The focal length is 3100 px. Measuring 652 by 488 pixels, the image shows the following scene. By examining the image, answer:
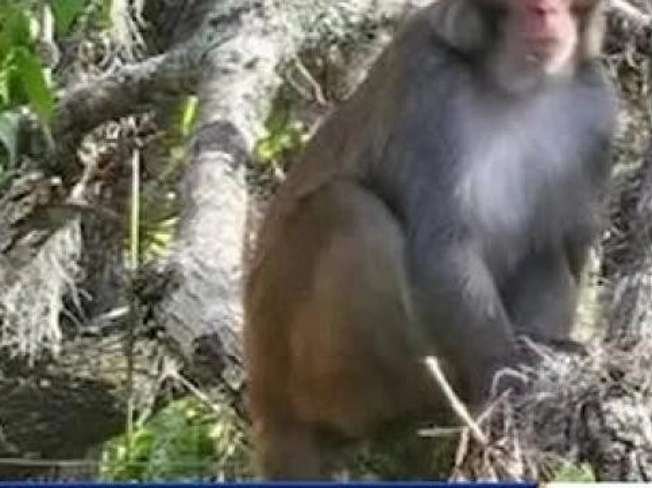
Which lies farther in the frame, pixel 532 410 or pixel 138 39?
pixel 138 39

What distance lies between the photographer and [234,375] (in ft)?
14.7

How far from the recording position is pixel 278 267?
4.50 m

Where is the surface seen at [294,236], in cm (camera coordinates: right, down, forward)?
(-5, -1, 450)

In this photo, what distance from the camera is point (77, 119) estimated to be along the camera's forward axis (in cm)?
472

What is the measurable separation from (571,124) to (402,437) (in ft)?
1.71

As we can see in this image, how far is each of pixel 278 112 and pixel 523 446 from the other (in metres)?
1.71

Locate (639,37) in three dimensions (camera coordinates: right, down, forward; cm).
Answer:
(43, -28, 420)

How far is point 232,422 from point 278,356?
115 millimetres

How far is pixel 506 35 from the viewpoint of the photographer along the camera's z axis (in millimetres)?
4367

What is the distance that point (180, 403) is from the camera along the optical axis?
4.52 m

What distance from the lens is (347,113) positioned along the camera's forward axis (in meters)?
4.55

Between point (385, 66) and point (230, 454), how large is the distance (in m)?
0.62

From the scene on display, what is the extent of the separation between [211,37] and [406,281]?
47 centimetres

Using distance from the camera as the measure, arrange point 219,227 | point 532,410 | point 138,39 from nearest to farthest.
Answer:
1. point 532,410
2. point 219,227
3. point 138,39

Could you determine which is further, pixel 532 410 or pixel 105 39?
pixel 105 39

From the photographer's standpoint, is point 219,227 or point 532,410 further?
point 219,227

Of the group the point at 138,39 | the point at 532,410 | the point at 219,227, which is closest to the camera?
the point at 532,410

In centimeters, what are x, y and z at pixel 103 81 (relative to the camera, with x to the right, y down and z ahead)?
(-34, -25, 474)

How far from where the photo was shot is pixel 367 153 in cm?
449

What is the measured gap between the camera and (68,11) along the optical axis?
405 cm

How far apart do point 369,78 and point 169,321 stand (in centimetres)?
56

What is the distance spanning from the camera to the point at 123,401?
176 inches
